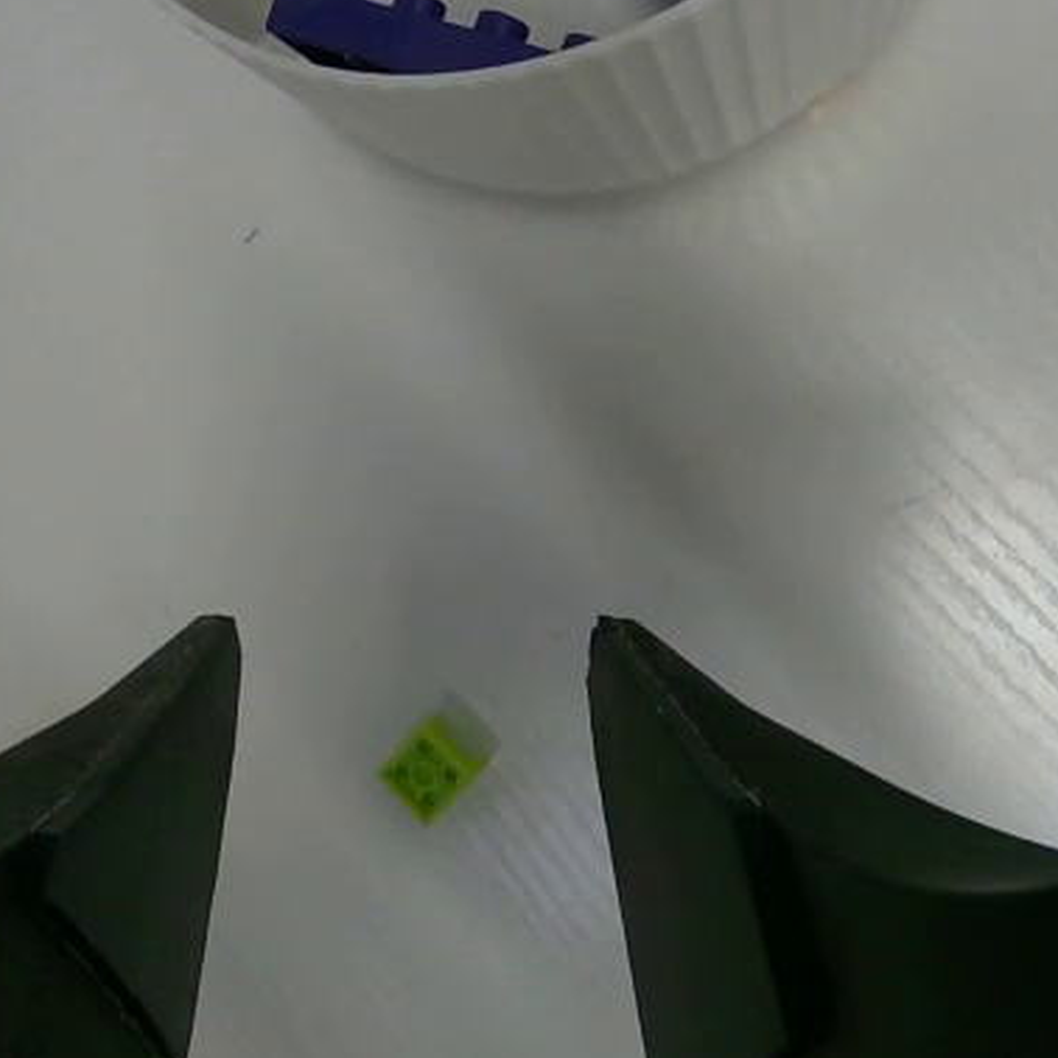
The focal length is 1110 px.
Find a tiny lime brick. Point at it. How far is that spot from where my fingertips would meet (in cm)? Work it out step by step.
Where the fingertips would meet: at (410, 644), depth ≈ 14.9 cm
Tiny lime brick: at (432, 765), depth ≈ 23.4 cm
Forward = object depth − fingertip depth = 23.4 − 14.9 = 8.5 cm
Right of the fingertips ≈ 0.3 cm
Down from the fingertips ≈ 3.8 cm
Total distance = √(forward² + right² + down²) = √(8.5² + 0.3² + 3.8²) = 9.3 cm
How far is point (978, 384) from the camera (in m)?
0.21
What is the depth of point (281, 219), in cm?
25.7
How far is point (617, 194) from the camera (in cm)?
23.0
